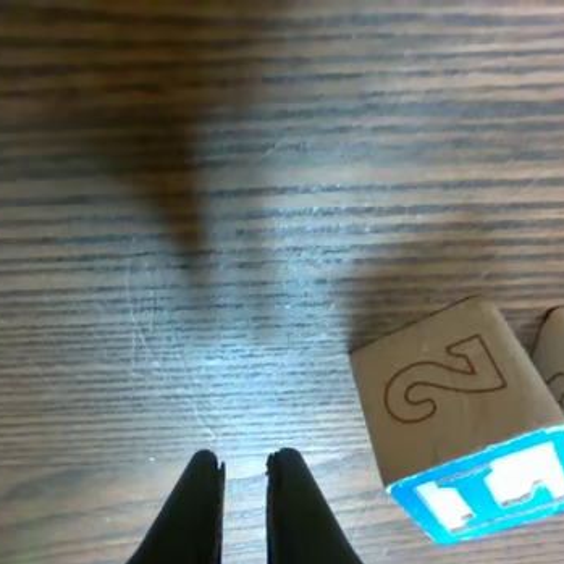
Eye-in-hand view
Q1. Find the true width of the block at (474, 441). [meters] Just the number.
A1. 0.03

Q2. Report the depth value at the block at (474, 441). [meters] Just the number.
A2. 0.08

